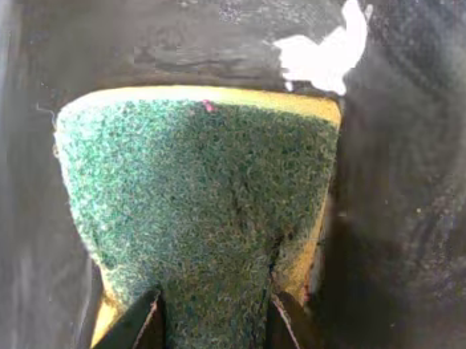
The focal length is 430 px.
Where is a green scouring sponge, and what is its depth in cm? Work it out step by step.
Pixel: (198, 185)
Opposite edges: (79, 230), (315, 252)
Size in pixels = √((315 - 79)² + (252 - 230)²) = 237 px
True size ≈ 5.5 cm
Depth = focal length · true size / size in pixels = 430 · 5.5 / 237 = 10.0 cm
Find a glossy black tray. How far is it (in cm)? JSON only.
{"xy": [460, 250], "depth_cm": 10.3}
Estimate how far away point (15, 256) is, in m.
0.116
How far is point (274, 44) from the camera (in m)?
0.105
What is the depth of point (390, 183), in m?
0.103
